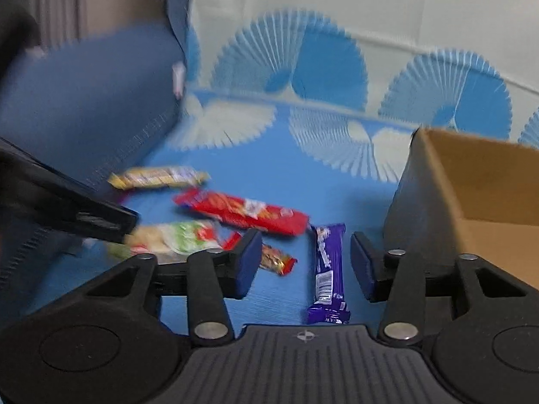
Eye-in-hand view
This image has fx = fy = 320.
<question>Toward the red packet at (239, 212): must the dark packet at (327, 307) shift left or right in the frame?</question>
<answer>Left.</answer>
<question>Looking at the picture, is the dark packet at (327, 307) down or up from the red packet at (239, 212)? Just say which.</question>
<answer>Down.</answer>
